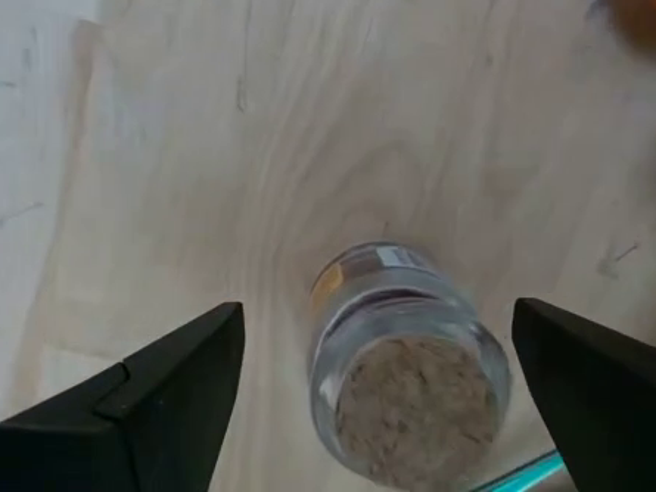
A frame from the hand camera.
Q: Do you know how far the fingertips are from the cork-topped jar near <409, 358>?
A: 3cm.
